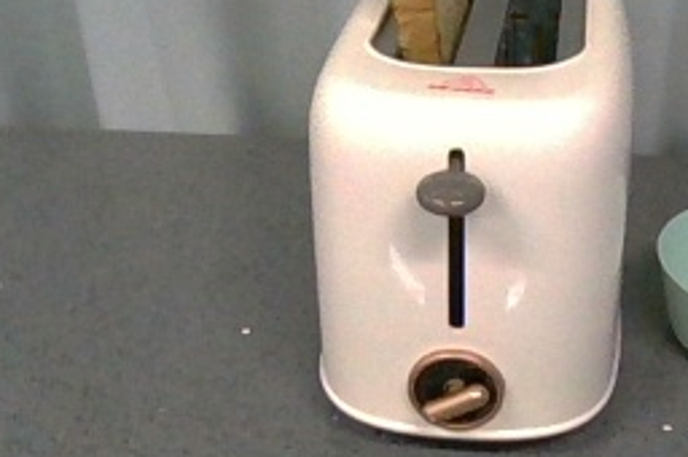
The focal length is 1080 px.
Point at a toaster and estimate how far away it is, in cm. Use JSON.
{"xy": [468, 178], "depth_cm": 38.4}
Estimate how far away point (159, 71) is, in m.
0.726
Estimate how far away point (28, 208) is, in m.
0.665
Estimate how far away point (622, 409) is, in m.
0.502
